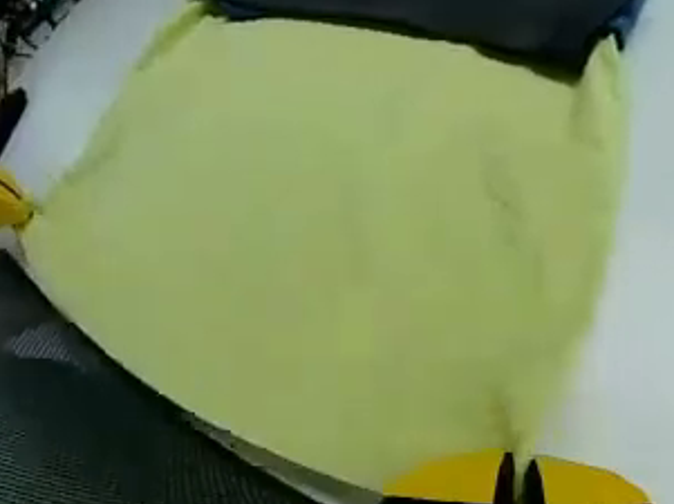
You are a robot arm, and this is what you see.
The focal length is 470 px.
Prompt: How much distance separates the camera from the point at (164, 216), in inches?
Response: 10.1 in.

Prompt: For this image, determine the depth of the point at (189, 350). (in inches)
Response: 8.2 in.

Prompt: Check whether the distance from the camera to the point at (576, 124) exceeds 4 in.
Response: Yes.

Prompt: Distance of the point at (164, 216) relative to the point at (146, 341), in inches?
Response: 2.8 in.

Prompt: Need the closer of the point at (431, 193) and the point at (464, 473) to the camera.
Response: The point at (464, 473).

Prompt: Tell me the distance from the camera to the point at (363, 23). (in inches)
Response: 10.8 in.

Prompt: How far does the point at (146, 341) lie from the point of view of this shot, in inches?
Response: 8.8 in.

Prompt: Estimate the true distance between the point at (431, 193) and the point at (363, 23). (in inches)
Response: 5.6 in.

